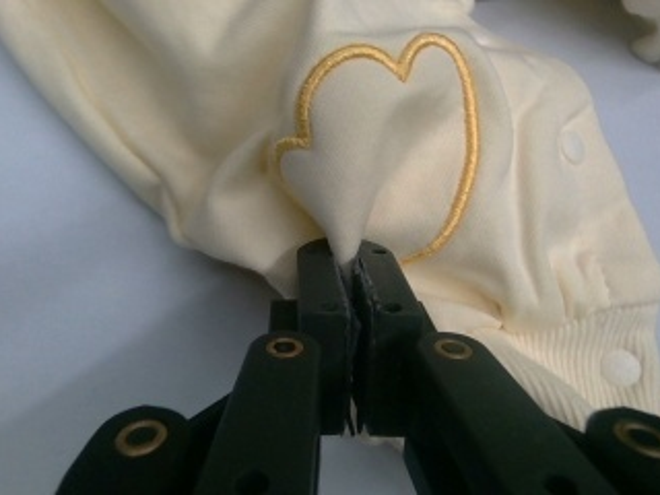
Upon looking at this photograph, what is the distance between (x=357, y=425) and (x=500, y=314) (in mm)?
61

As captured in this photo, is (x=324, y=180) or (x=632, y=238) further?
(x=632, y=238)

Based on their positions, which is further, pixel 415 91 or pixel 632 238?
pixel 632 238

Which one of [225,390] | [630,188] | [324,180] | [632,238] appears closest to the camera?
[324,180]

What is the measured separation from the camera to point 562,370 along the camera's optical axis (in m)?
0.12

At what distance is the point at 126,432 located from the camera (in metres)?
0.05

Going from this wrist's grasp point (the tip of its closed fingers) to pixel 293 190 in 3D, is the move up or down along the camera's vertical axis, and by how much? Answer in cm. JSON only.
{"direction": "up", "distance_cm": 2.0}

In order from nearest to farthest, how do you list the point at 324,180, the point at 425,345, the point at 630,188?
the point at 425,345 → the point at 324,180 → the point at 630,188

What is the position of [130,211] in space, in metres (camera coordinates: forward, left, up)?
(0.129, 0.059, 0.011)

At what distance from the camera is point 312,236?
10.9 centimetres

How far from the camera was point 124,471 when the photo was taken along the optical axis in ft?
0.16

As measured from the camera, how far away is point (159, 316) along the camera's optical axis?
0.394 ft

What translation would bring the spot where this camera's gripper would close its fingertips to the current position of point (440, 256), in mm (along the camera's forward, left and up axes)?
(1, -25, 5)

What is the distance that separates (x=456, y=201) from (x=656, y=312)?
0.10 m

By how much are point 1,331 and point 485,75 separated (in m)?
0.13

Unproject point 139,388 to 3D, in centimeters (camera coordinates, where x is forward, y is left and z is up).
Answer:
(11.1, 4.9, -3.6)

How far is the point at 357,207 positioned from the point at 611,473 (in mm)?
62

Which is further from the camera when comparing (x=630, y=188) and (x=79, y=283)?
(x=630, y=188)

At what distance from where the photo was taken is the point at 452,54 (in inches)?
3.94

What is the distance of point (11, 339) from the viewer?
0.11 meters

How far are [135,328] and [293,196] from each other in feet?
0.19

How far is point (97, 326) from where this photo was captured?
0.376ft

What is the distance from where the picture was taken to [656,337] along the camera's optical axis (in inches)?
6.23

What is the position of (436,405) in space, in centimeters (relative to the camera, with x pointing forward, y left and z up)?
(6.4, -1.5, -2.2)

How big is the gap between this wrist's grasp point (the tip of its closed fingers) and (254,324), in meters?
0.03

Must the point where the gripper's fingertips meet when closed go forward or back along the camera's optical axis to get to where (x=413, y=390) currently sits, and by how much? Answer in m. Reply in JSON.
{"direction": "back", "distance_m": 0.039}

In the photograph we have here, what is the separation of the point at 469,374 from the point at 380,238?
47 millimetres
